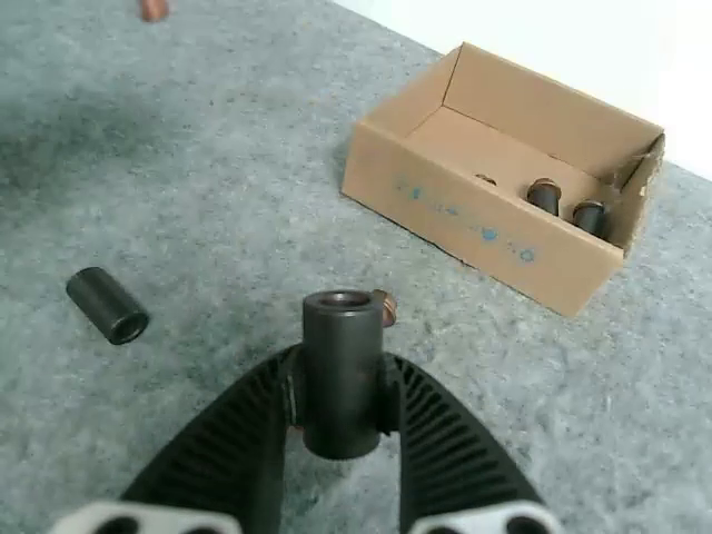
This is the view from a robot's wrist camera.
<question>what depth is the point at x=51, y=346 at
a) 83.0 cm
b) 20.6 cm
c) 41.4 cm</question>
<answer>b</answer>
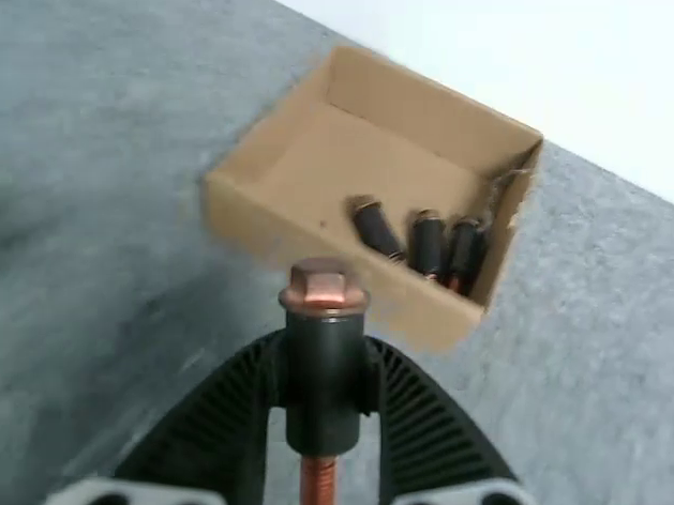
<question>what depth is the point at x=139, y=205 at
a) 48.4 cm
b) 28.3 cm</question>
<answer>b</answer>
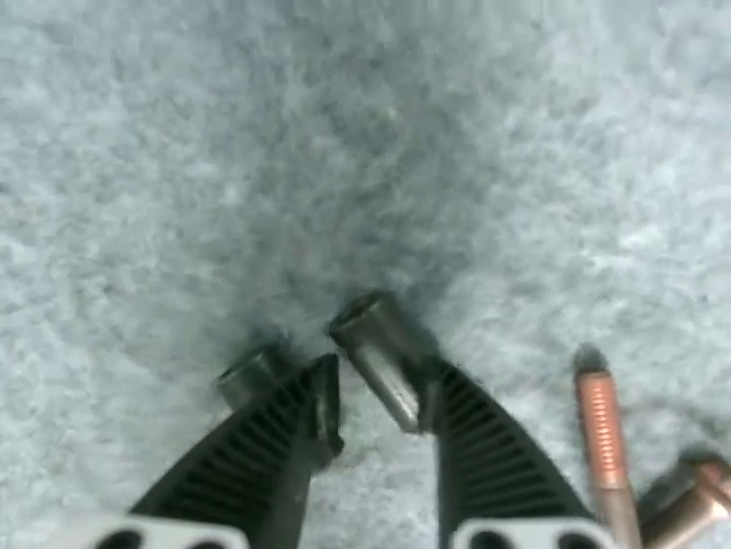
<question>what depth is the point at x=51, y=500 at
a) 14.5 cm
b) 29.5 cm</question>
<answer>a</answer>
